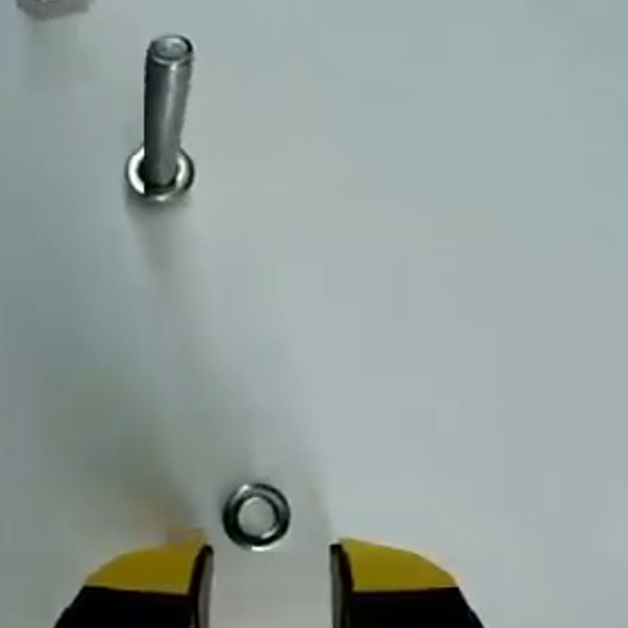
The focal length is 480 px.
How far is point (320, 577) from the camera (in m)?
0.129
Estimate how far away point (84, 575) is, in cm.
11.7
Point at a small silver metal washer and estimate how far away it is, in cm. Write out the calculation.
Position in the image: (255, 516)
Endpoints: (231, 540), (281, 490)
Apparent span = √((281 - 231)² + (540 - 490)²) = 71 px
Physical span ≈ 2.0 cm
Distance = focal length · physical span / apparent span = 480 · 2.0 / 71 = 13.5 cm
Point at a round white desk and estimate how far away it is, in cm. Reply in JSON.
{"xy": [509, 246], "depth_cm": 16.4}
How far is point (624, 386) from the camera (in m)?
0.169
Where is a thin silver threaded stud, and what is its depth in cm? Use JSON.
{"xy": [163, 118], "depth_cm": 10.1}
